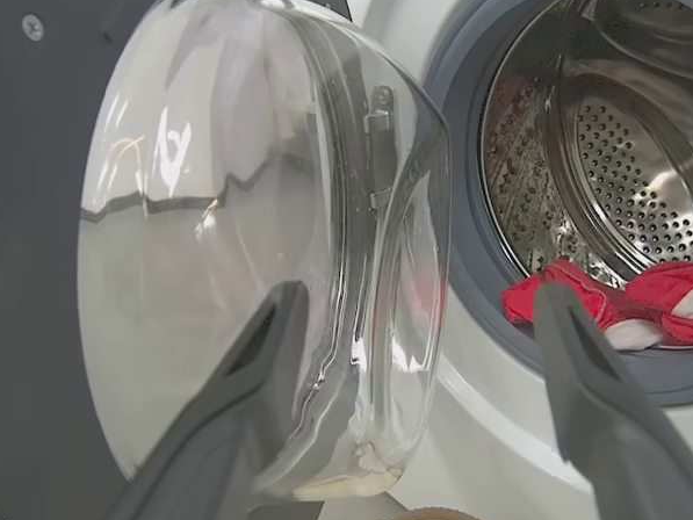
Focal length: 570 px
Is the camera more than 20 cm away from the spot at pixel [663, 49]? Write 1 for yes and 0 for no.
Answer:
1
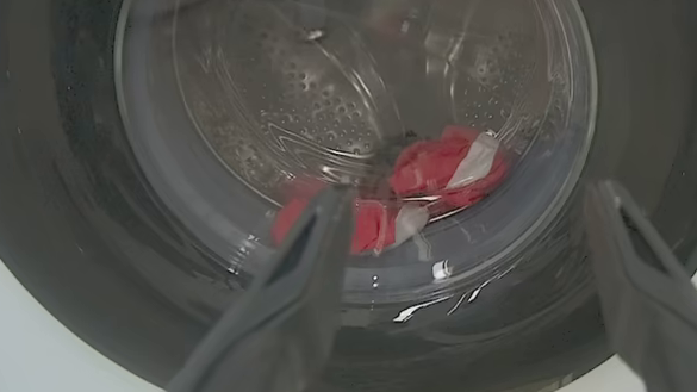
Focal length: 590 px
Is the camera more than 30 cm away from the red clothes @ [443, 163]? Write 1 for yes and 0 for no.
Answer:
1
